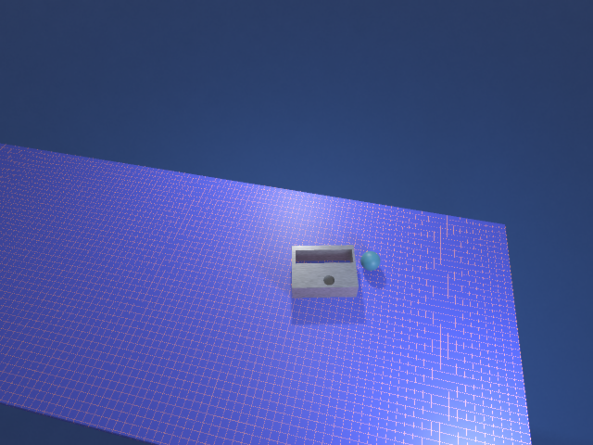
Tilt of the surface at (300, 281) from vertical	90 deg
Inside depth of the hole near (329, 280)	0.047 metres
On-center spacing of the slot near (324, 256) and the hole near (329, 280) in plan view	0.078 metres
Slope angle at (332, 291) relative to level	88 deg
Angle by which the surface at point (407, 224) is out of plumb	90 deg
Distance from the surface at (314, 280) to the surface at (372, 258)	0.181 metres
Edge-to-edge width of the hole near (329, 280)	0.031 metres
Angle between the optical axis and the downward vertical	38 deg
